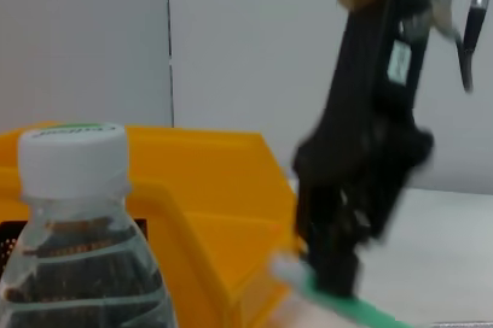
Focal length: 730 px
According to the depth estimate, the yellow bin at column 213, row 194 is 52.1 centimetres from the camera.
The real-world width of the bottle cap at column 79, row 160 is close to 3.1 centimetres.
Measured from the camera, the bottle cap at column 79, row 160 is 21.0 centimetres away.
